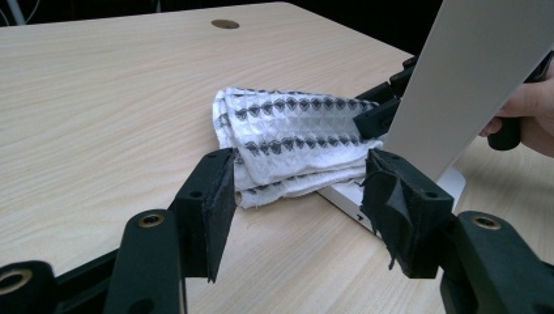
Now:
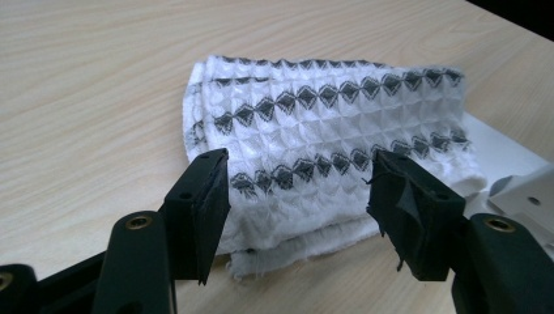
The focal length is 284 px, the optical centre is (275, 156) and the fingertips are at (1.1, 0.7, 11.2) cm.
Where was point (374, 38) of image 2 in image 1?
[318, 79]
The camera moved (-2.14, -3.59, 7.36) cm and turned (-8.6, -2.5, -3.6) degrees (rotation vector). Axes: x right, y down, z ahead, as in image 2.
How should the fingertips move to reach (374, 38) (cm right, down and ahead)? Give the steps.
In image 1: (318, 79)
Lens distortion: small
With the camera's turn undone = (318, 79) rotated by (8.6, 2.5, 3.6) degrees = (340, 34)
Disparity in x = 340 - 374 = -34 px
Pixels from centre = 340 - 275 = 65 px
Depth = (focal length * move right - pixels from centre * move ahead) / disparity = (284 * (-2.14) - 65 * 7.36) / (-34) = (-607.76 - 478.4) / (-34) = -1086.16 / (-34) = 31.9 cm
Right of the camera = (x - centre x) * depth / focal length = (374 - 275) * 31.9 / 284 = 11.1 cm
Down from the camera = (y - centre y) * depth / focal length = (38 - 156) * 31.9 / 284 = -13.3 cm
Offset = (right, down, depth) - fingertips = (11.1, -13.3, 31.9) - (1.1, 0.7, 11.2) = (10.0, -14.0, 20.7) cm
Is that point where the fingertips would close? no
